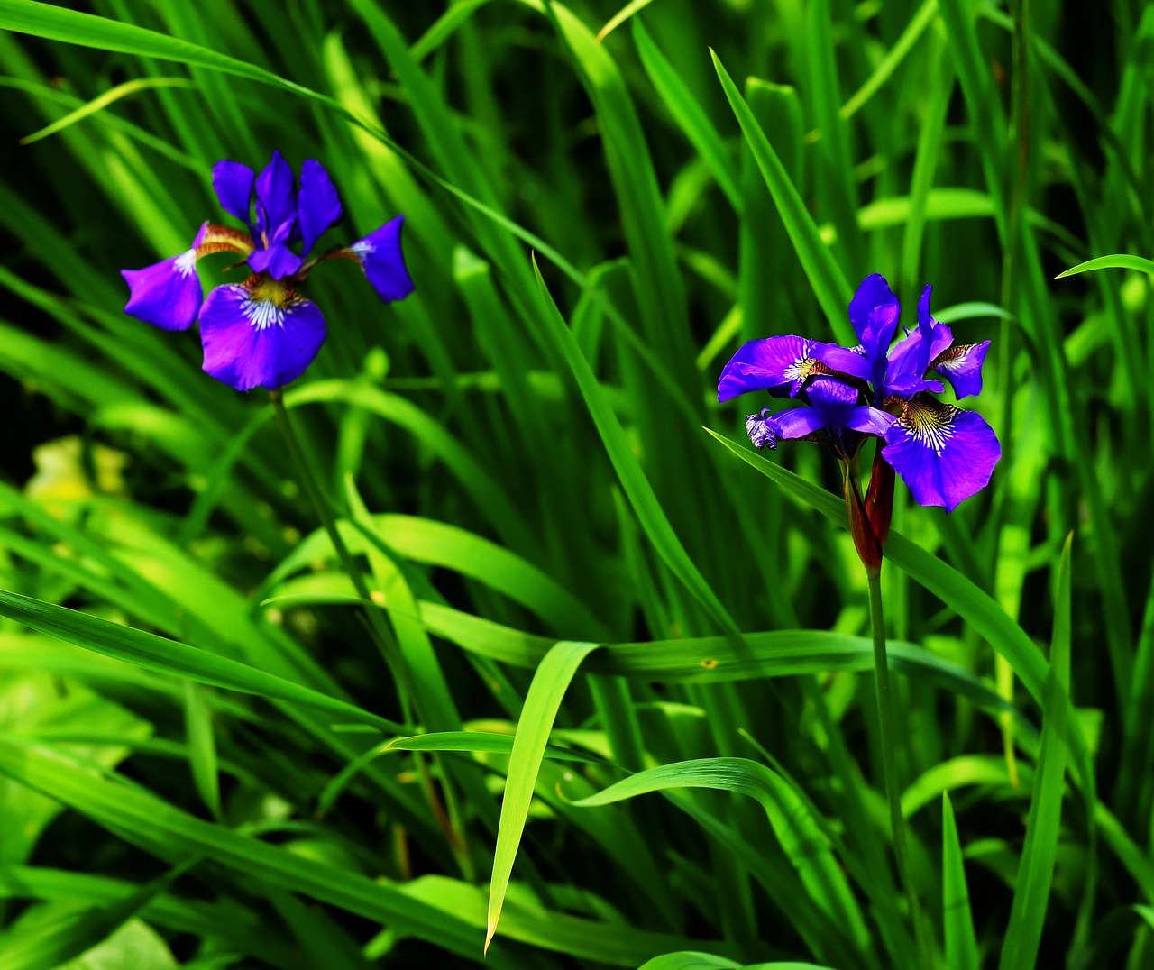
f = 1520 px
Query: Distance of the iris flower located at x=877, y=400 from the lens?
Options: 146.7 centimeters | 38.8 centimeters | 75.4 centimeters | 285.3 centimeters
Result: 38.8 centimeters
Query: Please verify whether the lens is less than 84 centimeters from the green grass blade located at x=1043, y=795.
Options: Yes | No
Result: Yes
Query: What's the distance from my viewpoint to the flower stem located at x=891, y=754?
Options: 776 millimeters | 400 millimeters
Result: 400 millimeters
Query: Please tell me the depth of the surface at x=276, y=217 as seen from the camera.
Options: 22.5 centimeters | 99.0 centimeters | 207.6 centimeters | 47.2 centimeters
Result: 47.2 centimeters
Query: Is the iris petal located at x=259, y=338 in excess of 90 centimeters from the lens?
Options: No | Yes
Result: No
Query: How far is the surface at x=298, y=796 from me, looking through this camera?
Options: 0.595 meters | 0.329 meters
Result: 0.595 meters
